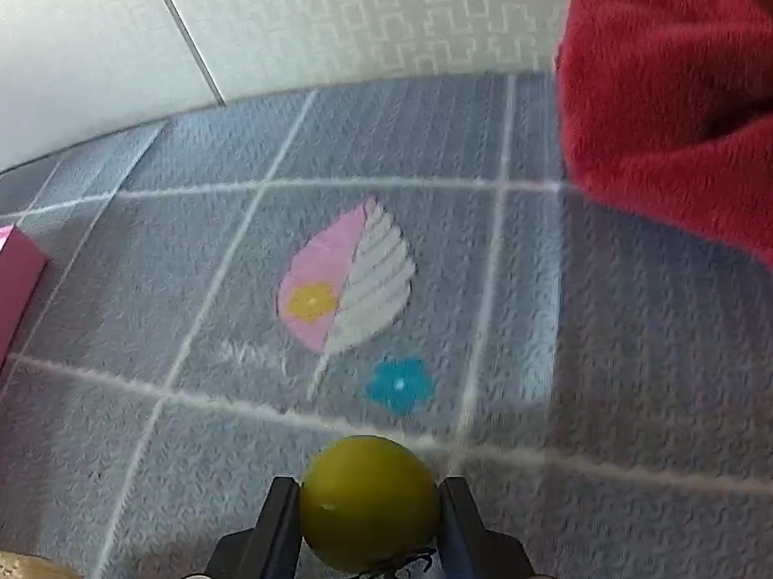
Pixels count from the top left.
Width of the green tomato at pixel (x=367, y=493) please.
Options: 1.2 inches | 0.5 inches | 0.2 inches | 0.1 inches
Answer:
1.2 inches
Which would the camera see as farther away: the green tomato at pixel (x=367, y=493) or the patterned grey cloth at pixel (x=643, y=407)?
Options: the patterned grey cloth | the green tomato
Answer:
the patterned grey cloth
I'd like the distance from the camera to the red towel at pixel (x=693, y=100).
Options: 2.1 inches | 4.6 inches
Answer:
4.6 inches
